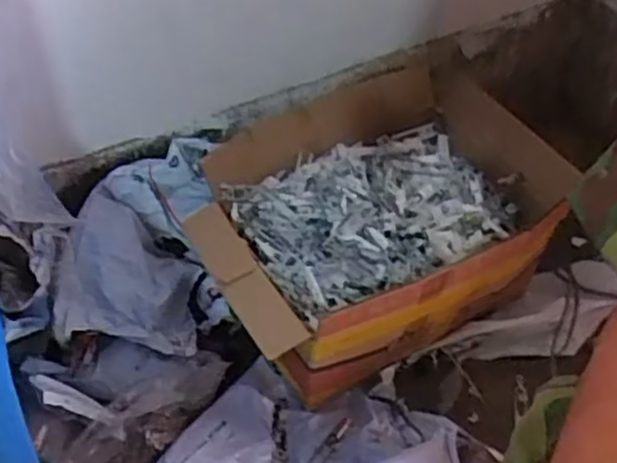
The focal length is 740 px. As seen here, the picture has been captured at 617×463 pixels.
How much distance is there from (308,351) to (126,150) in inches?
16.13

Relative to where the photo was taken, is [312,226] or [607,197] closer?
[607,197]

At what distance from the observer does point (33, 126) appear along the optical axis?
1.08 m

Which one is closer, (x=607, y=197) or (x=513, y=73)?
(x=607, y=197)

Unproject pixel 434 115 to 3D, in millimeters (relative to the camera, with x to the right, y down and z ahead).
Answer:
(202, -186, 1193)

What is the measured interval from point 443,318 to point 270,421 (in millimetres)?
288

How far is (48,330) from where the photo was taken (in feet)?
3.21

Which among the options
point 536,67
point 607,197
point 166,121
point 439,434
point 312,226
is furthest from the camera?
point 536,67

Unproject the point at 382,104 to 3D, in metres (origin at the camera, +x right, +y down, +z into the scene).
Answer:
(0.118, -0.202, 1.181)

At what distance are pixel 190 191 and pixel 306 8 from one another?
0.31 m

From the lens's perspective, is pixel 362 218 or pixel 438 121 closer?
pixel 362 218

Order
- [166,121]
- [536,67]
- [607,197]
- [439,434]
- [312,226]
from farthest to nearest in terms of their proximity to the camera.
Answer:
[536,67] > [166,121] > [312,226] > [439,434] > [607,197]

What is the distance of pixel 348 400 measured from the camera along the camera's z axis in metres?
1.06

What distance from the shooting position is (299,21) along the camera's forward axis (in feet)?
3.56

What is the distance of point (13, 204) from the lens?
938 mm

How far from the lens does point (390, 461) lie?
3.071 feet

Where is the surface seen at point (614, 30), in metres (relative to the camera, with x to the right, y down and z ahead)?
(0.526, -0.346, 1.291)

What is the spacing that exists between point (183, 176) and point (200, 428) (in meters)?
0.36

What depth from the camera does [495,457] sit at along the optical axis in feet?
3.18

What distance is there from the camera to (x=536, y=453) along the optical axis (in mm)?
441

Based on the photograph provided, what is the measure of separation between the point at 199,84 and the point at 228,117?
6.6cm

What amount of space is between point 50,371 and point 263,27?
566mm

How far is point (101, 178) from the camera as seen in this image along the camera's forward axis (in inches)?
41.08
